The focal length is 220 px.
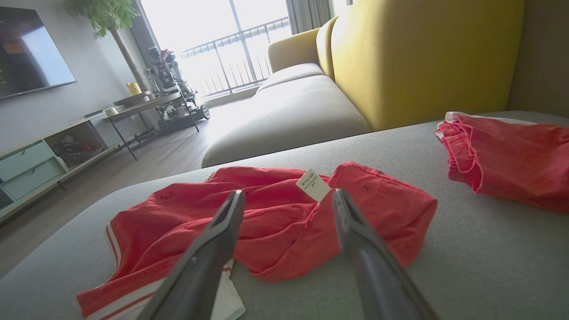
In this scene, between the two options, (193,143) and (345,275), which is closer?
(345,275)

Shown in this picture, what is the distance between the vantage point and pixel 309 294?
19.2 cm

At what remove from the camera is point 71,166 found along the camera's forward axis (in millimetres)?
1928

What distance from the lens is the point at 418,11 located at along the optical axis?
43.4 centimetres

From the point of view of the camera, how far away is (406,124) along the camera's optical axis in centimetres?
54.2

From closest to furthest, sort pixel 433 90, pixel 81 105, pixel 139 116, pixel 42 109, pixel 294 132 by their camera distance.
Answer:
pixel 433 90 → pixel 294 132 → pixel 42 109 → pixel 81 105 → pixel 139 116

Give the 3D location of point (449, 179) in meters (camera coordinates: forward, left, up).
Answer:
(0.263, -0.199, -0.024)

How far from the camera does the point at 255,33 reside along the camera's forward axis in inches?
120.89

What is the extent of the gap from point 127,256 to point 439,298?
332mm

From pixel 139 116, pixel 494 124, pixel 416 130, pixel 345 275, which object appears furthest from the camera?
pixel 139 116

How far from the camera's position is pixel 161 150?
2.145 metres

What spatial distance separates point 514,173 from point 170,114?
309.4 cm

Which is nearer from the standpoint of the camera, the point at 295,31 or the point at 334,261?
the point at 334,261

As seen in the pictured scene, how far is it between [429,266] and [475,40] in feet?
1.598

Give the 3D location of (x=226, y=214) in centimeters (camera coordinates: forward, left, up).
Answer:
(8.9, 2.3, -2.2)

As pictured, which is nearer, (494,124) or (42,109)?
(494,124)

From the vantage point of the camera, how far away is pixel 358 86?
0.716m

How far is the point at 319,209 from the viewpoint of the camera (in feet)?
0.663

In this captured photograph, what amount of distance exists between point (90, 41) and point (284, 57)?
220.3cm

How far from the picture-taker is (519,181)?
0.193 meters

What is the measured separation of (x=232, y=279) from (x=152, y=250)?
100 millimetres

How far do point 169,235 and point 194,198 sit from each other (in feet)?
0.255

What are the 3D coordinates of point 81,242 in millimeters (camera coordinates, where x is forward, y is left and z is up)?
(363, 347, -142)
